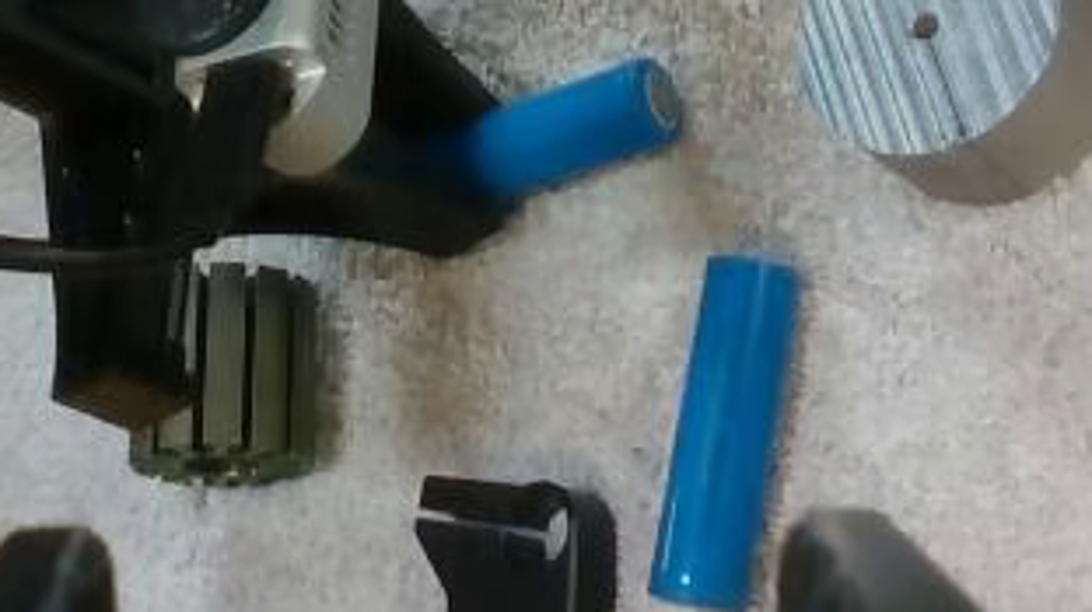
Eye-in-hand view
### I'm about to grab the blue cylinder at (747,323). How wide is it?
18 millimetres.

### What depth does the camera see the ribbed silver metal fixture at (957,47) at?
373 millimetres.

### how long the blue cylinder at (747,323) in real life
65 millimetres.

